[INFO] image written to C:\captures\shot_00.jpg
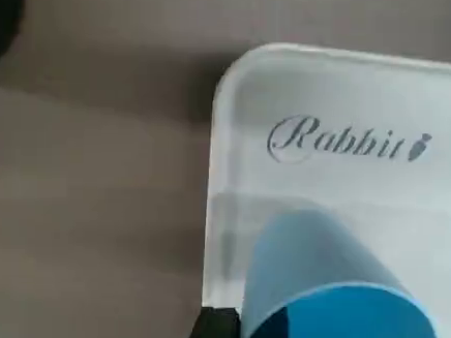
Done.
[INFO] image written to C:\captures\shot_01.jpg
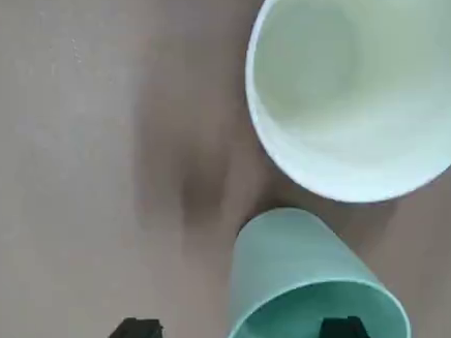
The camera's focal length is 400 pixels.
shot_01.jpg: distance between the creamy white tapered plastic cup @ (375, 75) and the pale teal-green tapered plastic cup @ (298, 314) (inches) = 5.0
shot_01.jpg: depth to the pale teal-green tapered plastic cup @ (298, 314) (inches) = 8.0
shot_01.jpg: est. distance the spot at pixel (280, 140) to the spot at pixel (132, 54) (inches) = 3.2
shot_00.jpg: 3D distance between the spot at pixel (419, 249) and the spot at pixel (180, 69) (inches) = 6.7
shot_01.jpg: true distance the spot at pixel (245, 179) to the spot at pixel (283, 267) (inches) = 2.7
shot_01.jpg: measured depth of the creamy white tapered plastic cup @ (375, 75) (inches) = 7.0
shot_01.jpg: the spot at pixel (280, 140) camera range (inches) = 5.8
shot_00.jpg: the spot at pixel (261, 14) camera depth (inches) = 7.9
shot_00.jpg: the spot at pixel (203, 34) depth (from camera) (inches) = 8.1
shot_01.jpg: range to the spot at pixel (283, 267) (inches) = 5.9
